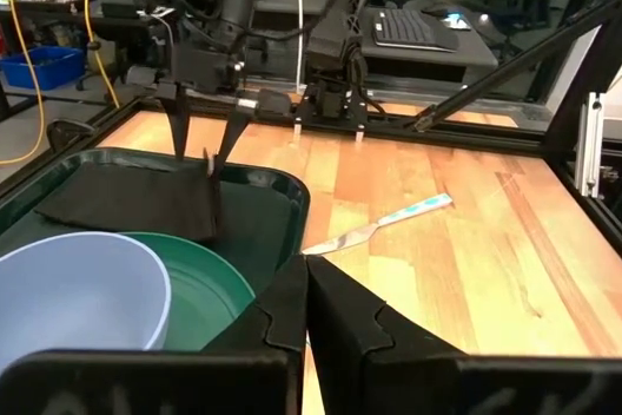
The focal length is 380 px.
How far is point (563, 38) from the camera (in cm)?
52.3
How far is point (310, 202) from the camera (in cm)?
50.5
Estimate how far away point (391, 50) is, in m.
0.874
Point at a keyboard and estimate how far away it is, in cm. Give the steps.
Position in the image: (408, 30)
Opposite edges: (375, 26), (454, 33)
Size in the image = sqrt((454 - 375)**2 + (33 - 26)**2) = 79 px
Real size ~ 21.2 cm
Distance = focal length * real size / size in the image = 380 * 21.2 / 79 = 102.0 cm
